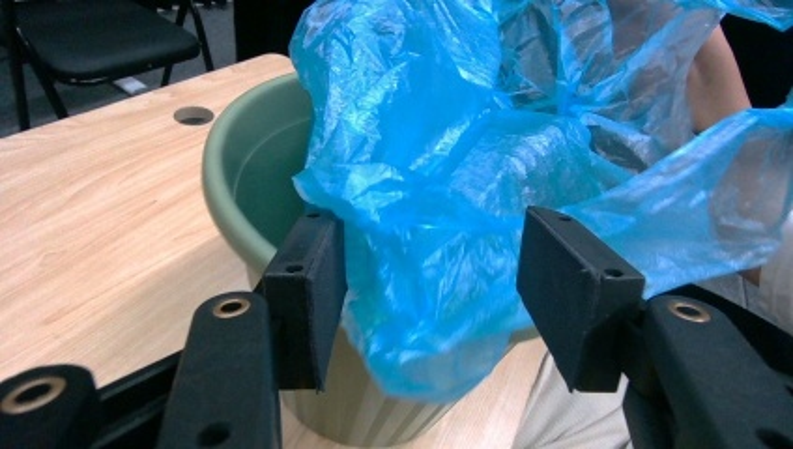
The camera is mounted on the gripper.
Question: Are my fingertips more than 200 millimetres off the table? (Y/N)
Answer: Y.

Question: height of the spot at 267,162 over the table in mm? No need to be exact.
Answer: About 157 millimetres.

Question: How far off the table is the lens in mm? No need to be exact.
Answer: About 314 millimetres.

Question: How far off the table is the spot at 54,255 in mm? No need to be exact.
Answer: About 0 millimetres.

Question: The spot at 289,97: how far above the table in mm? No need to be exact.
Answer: About 188 millimetres.

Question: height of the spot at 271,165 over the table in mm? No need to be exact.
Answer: About 154 millimetres.

